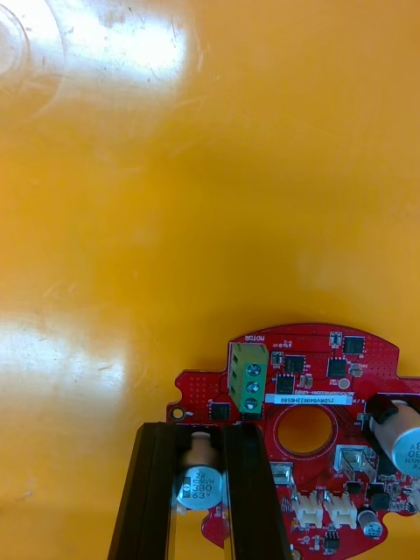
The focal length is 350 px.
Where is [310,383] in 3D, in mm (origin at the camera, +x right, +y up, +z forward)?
(35, -36, 110)

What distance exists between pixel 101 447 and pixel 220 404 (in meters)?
0.058

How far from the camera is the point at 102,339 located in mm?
119

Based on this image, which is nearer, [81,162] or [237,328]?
[81,162]

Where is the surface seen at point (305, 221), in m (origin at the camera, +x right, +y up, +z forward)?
(0.033, 0.016, 0.110)

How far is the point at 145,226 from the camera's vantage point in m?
0.107

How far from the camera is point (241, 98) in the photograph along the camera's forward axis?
0.316ft

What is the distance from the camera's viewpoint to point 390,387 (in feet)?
0.366

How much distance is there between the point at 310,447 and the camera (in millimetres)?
117

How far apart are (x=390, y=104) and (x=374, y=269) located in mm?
52

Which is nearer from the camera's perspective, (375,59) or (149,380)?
(375,59)

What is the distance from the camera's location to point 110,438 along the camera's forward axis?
135mm

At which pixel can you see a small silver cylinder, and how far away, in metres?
(199, 486), 0.094 metres

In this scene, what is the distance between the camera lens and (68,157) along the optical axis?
0.098 meters

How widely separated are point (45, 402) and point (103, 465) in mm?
38

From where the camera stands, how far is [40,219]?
0.340 feet
